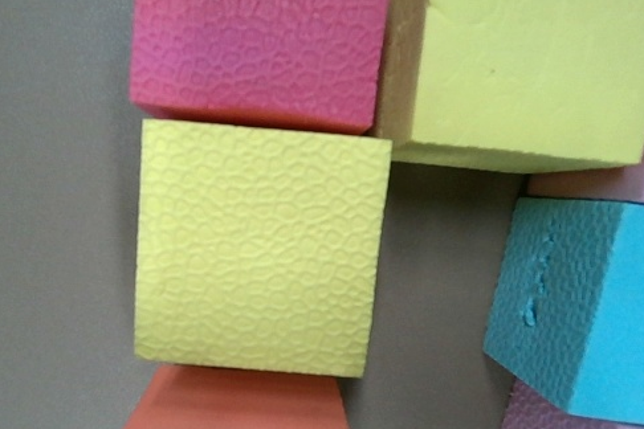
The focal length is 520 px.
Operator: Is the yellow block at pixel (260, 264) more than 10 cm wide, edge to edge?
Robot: no
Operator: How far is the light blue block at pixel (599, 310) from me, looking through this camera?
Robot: 5.3 in
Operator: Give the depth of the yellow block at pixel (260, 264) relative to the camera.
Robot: 5.0 in
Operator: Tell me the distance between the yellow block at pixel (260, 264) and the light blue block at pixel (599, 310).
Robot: 3.6 in
